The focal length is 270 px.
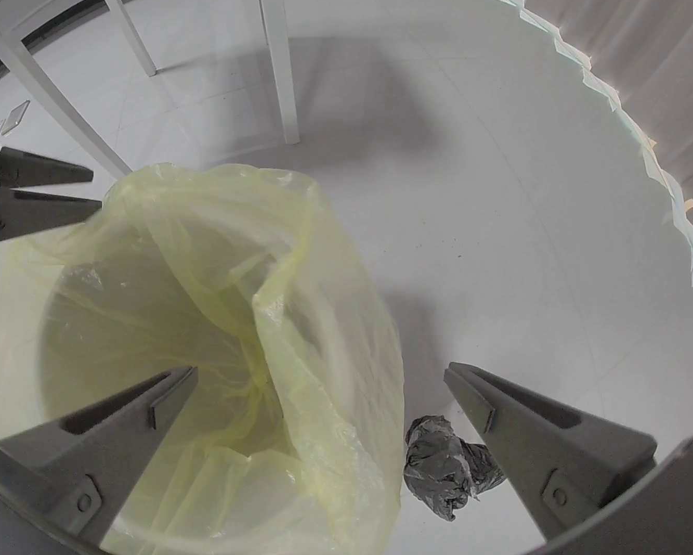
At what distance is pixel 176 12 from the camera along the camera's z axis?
554 mm

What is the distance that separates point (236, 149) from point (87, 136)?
26.0 cm

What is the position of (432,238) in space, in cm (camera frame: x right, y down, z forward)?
(13.8, -6.0, 42.2)

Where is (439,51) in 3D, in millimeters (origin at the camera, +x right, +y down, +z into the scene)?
(264, -580, 545)

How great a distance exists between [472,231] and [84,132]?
2.121ft

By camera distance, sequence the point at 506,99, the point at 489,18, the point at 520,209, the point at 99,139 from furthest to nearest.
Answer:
the point at 489,18, the point at 506,99, the point at 520,209, the point at 99,139

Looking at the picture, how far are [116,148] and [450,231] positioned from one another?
2.306ft

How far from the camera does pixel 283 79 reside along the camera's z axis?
0.304 metres

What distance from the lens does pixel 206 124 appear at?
44.4 cm

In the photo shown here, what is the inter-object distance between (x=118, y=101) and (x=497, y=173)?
91.0cm

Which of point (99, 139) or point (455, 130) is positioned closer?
point (99, 139)

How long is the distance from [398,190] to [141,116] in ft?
1.958

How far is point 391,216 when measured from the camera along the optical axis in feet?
1.392

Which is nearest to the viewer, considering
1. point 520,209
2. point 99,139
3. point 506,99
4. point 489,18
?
point 99,139

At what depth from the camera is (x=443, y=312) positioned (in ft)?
1.303

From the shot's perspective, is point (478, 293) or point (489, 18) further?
point (489, 18)

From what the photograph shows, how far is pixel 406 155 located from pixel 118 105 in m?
0.715

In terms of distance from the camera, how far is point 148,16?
551 millimetres

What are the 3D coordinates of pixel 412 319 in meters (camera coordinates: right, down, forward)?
(0.095, 0.062, 0.392)

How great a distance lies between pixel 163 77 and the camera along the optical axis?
1.545ft

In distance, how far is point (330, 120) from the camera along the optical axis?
461mm

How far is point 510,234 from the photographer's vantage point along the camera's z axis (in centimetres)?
43.4

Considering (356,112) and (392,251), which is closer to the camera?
(392,251)
